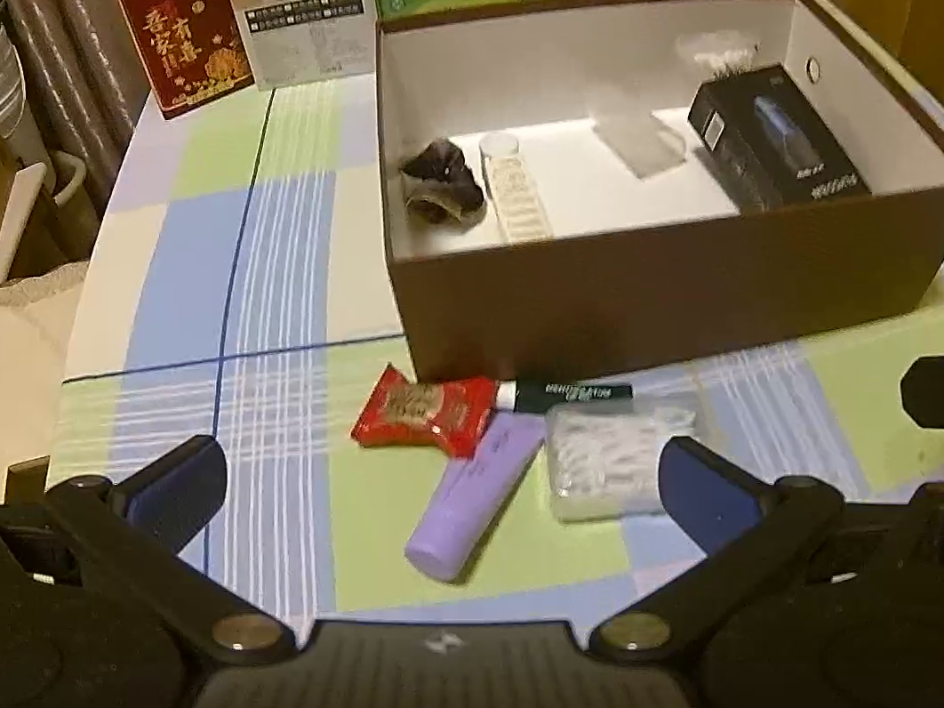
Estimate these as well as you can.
Prompt: In image coordinates, must the purple tube near (473, 498) move up or down to reach the brown box near (679, 301)?
Response: up

Prompt: Toward the red snack packet: must the dark tube near (567, 392) shift left or right in the frame?
Response: left

Prompt: If the red snack packet stays put, which way does the brown box near (679, 301) go to reach it, right or left?
Response: left

Prompt: With fingers that open to 0.8 inches, is the purple tube near (473, 498) narrow enough for the gripper to close around it?
Response: no

Prompt: Compared to the brown box near (679, 301), is the purple tube near (473, 498) more to the left or to the right in this photo?
Response: left

